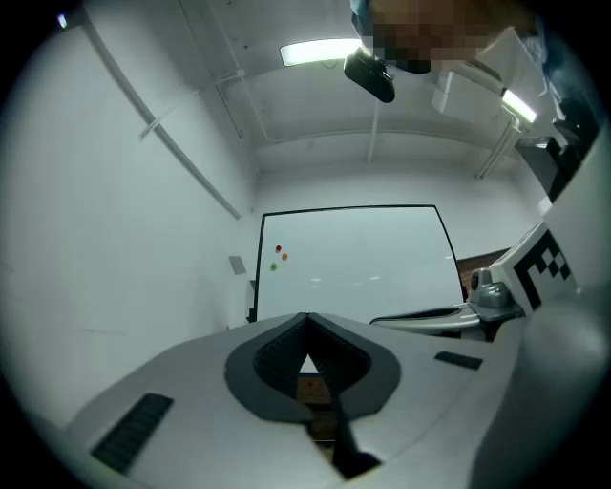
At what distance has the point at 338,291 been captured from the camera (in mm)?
667

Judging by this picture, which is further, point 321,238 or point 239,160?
point 239,160

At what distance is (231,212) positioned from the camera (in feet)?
4.84

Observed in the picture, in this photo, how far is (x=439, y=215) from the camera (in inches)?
29.45

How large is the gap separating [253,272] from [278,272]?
2.909 feet

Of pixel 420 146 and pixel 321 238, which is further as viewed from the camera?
pixel 420 146

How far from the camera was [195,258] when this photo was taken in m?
0.96

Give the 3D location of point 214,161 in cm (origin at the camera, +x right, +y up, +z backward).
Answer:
(-86.9, 78.6, -112.0)

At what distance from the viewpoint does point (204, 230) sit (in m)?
1.08

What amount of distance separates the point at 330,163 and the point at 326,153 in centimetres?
17.5

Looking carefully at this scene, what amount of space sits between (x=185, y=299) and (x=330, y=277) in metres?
1.01

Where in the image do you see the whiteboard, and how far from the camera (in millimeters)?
[353, 263], 711 millimeters

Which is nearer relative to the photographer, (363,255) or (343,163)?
(363,255)

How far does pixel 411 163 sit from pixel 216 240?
283.2 centimetres

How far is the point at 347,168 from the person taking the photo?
187.2 centimetres

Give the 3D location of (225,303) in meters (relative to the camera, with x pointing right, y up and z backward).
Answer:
(-0.772, -0.565, -1.226)

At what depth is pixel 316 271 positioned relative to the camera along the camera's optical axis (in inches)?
28.21

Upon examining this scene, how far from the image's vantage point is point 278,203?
70.66 inches
